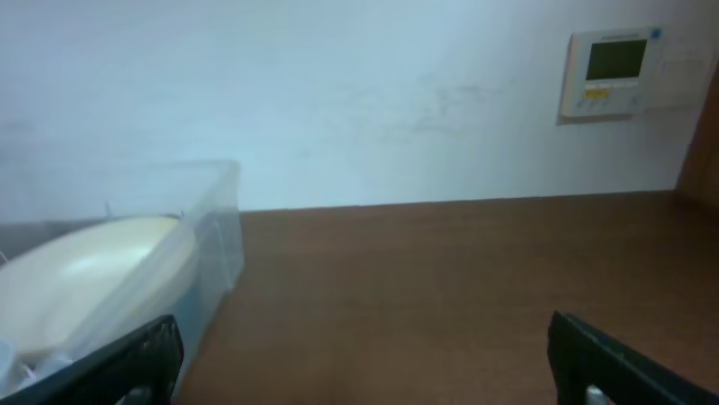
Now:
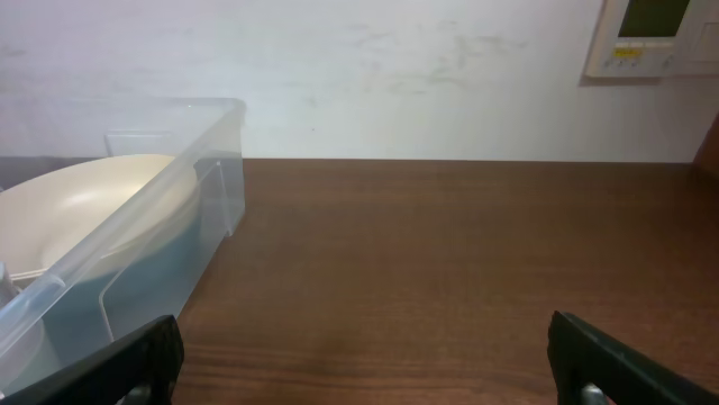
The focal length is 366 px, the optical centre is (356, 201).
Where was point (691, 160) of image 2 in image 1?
[673, 187]
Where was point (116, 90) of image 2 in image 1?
[116, 155]
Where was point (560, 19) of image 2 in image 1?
[531, 67]
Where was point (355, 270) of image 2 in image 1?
[356, 321]
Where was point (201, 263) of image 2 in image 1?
[202, 324]
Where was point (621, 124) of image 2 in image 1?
[602, 158]
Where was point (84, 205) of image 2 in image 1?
[85, 271]
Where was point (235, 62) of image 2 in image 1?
[230, 123]
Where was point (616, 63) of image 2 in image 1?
[588, 103]
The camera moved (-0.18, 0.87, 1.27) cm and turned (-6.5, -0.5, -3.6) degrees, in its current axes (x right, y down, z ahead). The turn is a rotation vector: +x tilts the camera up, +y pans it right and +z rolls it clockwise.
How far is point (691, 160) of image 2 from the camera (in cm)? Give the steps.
Match in image 1: (673, 187)
Lens distortion: small
With the camera's turn undone = (673, 187) rotated by (6.5, 0.5, 3.6) degrees = (683, 165)
Disparity in x = 683 − 691 = -8 px, too small to triangulate
Estimated depth ≈ 61.5 cm
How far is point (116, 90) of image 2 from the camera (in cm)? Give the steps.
Match in image 1: (116, 155)
Lens distortion: small
With the camera's turn undone = (116, 155) rotated by (6.5, 0.5, 3.6) degrees = (120, 97)
Disparity in y = 97 − 90 = 7 px, too small to triangulate
Estimated depth ≈ 58.2 cm
